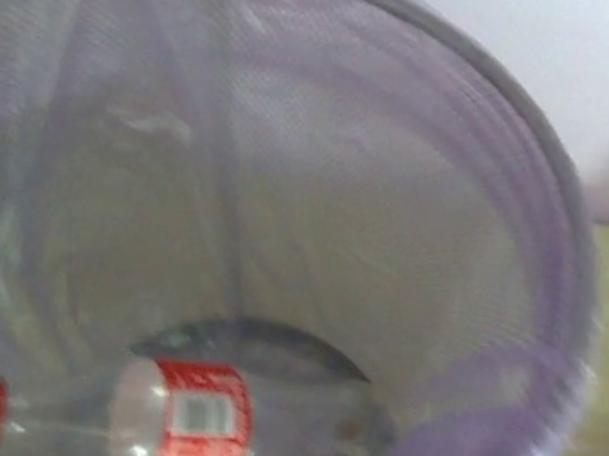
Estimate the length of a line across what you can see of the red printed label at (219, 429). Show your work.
Real size ≈ 4.1 cm
Opposite edges: (167, 424), (250, 432)
Apparent size = √((250 - 167)² + (432 - 424)²) = 83 px
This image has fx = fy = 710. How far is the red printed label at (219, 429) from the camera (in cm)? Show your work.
Distance = focal length × real size / apparent size = 710 × 4.1 / 83 = 35.1 cm
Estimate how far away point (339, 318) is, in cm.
46.4
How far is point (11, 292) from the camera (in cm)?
34.2
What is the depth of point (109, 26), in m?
0.282
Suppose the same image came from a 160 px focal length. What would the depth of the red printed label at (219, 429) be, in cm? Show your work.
Distance = focal length × real size / apparent size = 160 × 4.1 / 83 = 7.9 cm
